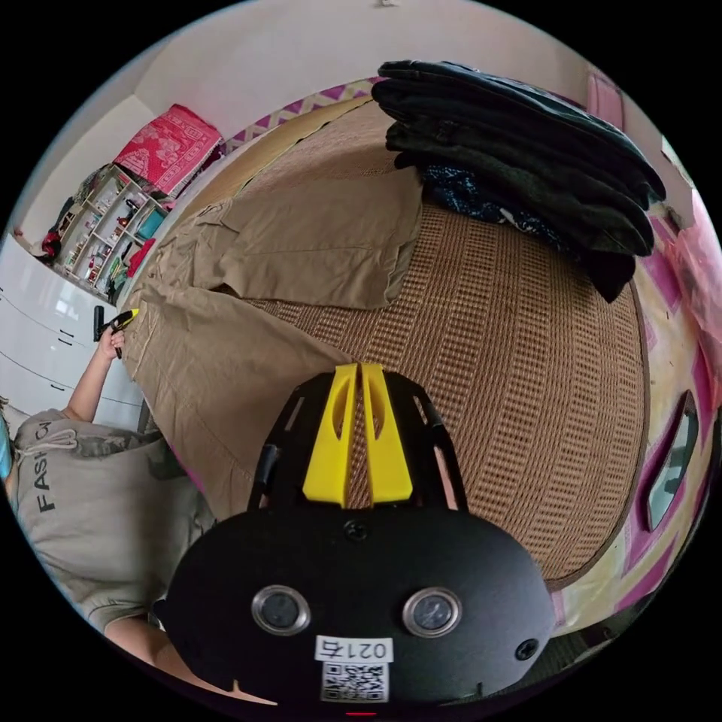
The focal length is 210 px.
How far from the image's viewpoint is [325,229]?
260 mm

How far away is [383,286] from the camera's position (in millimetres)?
209

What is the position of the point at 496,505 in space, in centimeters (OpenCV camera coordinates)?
(11.0, 11.3, 13.7)

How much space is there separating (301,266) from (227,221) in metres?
0.324

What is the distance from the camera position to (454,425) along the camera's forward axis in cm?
16.5

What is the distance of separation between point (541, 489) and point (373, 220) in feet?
1.128

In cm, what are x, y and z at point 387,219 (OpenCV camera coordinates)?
(3.0, -18.9, 23.4)

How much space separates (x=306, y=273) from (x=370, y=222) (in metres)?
0.108

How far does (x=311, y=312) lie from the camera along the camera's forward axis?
23.5cm

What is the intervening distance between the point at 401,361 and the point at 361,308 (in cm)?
7.0

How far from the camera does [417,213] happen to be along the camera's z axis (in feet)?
0.716

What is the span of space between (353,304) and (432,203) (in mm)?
174

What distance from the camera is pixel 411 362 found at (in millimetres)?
188

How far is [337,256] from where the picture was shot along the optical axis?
0.788 feet

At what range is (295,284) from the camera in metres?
0.251

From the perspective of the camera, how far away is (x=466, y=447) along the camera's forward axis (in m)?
0.157

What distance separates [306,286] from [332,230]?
9.3cm

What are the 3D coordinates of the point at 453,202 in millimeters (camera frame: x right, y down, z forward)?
(105, -194, 193)
